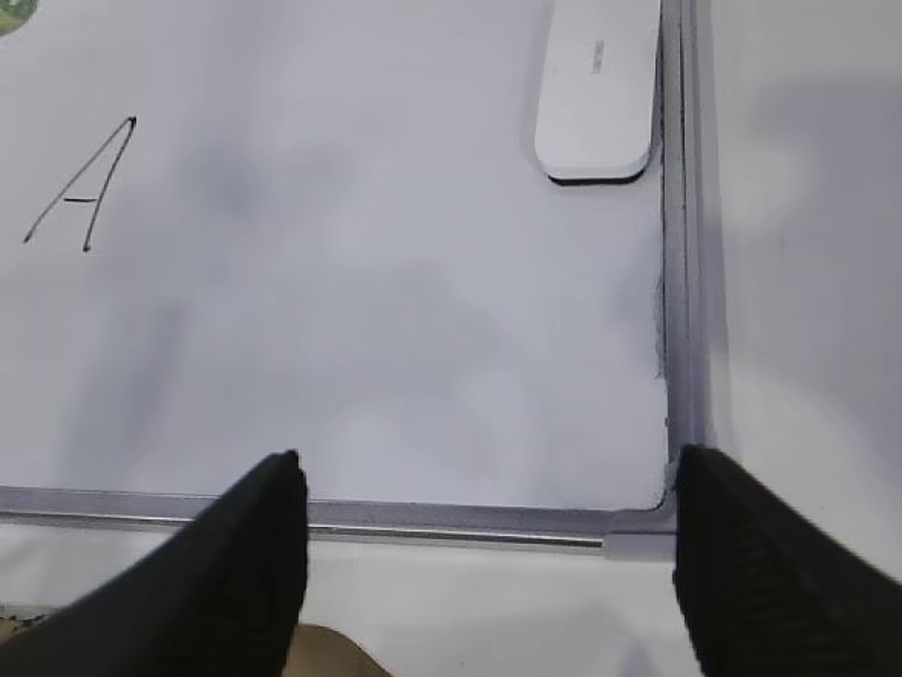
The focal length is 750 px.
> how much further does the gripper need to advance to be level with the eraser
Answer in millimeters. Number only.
320
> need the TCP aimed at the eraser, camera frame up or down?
up
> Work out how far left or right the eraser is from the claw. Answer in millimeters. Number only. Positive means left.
-67
